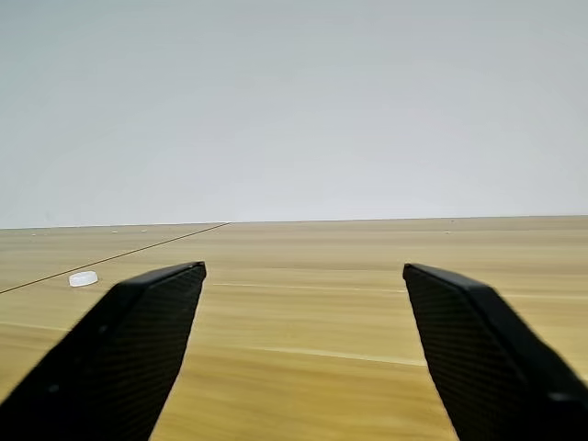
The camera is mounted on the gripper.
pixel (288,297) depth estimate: 289 millimetres
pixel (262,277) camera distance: 348 millimetres
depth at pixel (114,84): 632 millimetres
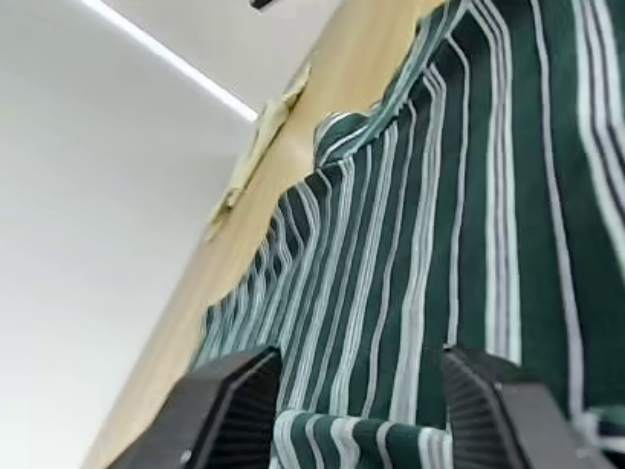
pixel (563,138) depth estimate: 136 millimetres
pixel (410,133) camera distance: 262 millimetres
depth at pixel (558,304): 108 millimetres
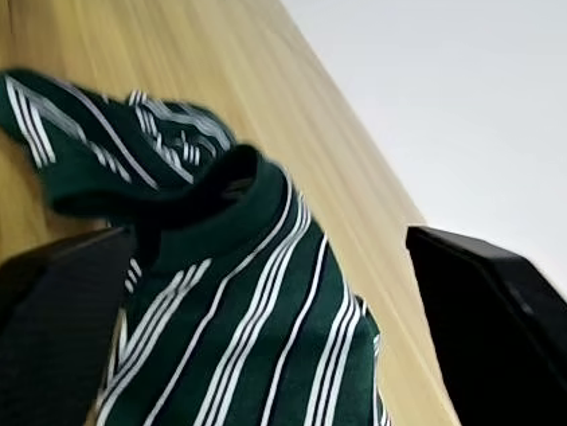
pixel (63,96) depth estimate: 210 millimetres
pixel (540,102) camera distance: 667 millimetres
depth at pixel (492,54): 688 millimetres
